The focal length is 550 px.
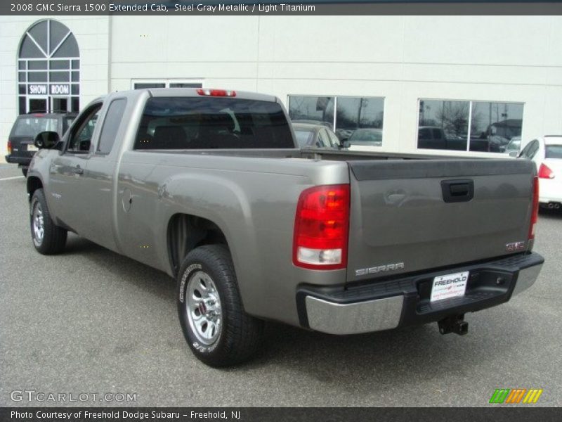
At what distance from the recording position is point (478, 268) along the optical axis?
11.6ft

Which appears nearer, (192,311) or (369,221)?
(369,221)

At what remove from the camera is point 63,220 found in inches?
233

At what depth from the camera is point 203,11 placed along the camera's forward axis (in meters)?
20.5

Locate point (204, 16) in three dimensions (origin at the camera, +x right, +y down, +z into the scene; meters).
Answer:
(-2.82, -7.19, 20.48)

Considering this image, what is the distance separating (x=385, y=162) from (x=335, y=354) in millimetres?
1589

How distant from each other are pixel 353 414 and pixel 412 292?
2.54 feet

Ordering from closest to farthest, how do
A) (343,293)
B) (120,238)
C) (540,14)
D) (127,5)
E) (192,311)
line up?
(343,293)
(192,311)
(120,238)
(540,14)
(127,5)

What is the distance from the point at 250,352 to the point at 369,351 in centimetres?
96

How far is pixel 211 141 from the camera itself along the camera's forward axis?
5.11 meters

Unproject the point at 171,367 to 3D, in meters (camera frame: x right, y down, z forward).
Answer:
(-0.73, 1.04, 3.68)

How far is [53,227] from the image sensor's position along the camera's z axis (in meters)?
6.41

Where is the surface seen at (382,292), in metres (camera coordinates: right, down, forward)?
(0.55, 0.44, 3.01)

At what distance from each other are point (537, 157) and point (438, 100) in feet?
26.9

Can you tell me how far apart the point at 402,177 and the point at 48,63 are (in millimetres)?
24285

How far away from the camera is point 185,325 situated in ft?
12.7

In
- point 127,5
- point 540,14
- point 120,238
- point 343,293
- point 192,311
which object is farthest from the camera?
point 127,5

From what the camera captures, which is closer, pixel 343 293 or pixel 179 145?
pixel 343 293

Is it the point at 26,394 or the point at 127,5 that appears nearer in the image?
the point at 26,394

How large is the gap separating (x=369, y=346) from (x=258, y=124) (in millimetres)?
2499

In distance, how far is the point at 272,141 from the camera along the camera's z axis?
5.59m

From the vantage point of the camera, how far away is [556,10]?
57.3 feet

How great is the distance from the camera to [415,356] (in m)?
3.96
